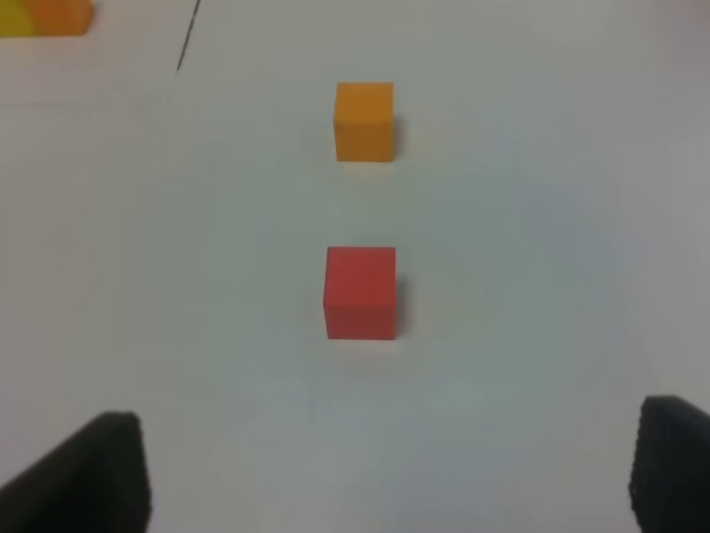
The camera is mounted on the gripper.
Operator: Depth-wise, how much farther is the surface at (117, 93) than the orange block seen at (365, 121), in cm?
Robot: 8.5 cm
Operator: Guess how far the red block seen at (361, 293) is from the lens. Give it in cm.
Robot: 38.8 cm
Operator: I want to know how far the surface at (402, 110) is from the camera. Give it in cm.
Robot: 54.2 cm
